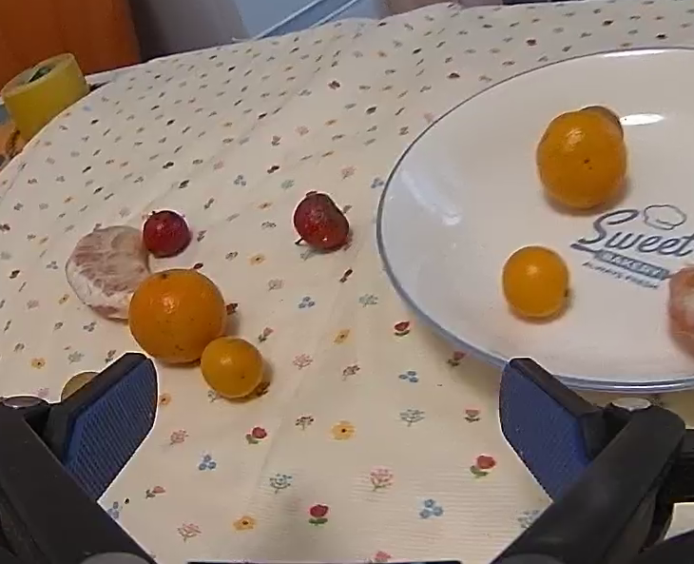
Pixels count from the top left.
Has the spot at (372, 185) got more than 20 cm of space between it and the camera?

Yes

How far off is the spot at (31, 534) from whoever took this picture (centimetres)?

6.3 cm

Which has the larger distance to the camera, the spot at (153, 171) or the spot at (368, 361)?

The spot at (153, 171)

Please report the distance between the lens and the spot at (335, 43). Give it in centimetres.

53.9 cm

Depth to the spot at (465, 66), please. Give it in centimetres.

44.0 cm

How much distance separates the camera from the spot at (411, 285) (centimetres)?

25.1 cm

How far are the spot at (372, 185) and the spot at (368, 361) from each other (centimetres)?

12.7 cm

